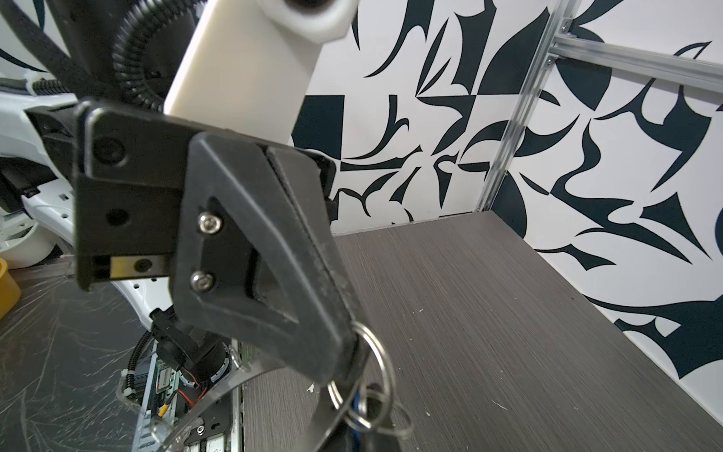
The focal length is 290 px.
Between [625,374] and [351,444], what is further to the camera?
[625,374]

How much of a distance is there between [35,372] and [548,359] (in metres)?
0.820

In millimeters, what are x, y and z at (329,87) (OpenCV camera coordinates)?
(-65, -257, 576)

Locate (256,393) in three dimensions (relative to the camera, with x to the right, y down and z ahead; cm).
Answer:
(-15.7, 23.5, 41.8)

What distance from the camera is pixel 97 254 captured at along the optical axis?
0.095m

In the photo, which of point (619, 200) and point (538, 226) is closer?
point (619, 200)

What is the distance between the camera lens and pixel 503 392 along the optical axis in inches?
17.95

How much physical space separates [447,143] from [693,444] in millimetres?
662

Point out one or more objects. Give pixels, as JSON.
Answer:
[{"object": "small split ring", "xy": [377, 347]}]

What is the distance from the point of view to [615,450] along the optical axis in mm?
411

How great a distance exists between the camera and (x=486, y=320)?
1.838 ft

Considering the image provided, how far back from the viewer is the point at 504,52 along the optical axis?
2.171 feet

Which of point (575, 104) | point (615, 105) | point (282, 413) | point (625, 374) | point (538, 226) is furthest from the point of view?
point (538, 226)

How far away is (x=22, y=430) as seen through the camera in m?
0.351

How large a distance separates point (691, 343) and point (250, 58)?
0.778 meters

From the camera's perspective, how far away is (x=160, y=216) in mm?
102

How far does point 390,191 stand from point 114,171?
0.717 meters

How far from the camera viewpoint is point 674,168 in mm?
511
